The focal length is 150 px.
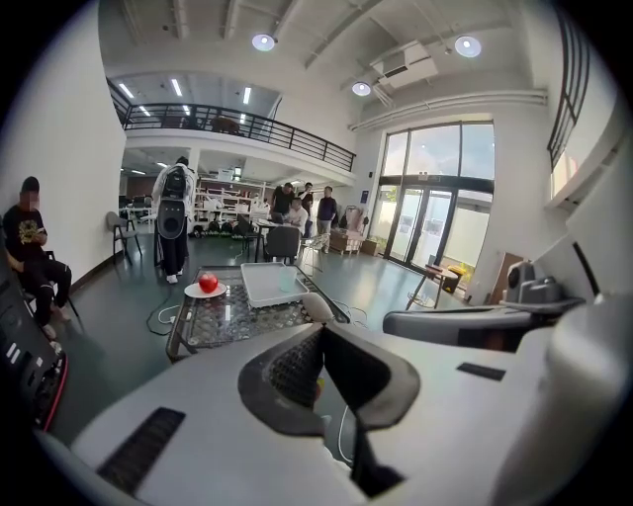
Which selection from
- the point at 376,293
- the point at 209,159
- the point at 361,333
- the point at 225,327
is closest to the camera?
the point at 361,333

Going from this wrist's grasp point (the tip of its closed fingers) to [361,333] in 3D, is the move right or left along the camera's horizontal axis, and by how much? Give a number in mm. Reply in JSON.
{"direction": "right", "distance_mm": 19}

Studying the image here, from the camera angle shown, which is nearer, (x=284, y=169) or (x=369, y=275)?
(x=369, y=275)

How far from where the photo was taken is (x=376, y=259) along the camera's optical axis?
436.9cm

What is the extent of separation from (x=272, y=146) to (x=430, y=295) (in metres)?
5.380

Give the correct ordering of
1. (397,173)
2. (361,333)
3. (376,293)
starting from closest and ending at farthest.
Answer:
(361,333) < (376,293) < (397,173)

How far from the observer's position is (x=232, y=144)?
3164mm

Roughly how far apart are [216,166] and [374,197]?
206.69 inches

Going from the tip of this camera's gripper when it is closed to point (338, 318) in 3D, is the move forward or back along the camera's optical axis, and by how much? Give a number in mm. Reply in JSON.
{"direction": "forward", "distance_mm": 453}

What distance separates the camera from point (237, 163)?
3934 millimetres

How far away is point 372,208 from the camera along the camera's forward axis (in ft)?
16.117

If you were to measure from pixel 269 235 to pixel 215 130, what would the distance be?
3889mm

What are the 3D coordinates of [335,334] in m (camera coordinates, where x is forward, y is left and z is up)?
(0.086, -0.011, -0.051)

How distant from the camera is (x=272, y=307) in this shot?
56.9 cm

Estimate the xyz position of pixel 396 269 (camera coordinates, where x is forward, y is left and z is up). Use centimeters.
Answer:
(374.5, -212.0, -45.3)

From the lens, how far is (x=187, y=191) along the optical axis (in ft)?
4.330

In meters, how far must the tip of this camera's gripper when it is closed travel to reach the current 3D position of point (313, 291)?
0.662

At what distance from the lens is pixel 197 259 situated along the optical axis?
2.172 m

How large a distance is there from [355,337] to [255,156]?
15.675ft

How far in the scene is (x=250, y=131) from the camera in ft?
10.978

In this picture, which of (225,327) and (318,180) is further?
(318,180)

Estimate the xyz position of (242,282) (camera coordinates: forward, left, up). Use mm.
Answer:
(703, 378, -150)

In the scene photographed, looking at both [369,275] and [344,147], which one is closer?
[369,275]

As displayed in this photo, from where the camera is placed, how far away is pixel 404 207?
4.193 m

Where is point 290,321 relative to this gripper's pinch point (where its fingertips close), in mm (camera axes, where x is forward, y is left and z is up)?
(402, 107, -200)

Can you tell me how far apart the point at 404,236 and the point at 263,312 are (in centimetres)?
472.5

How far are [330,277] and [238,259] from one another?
5.533 feet
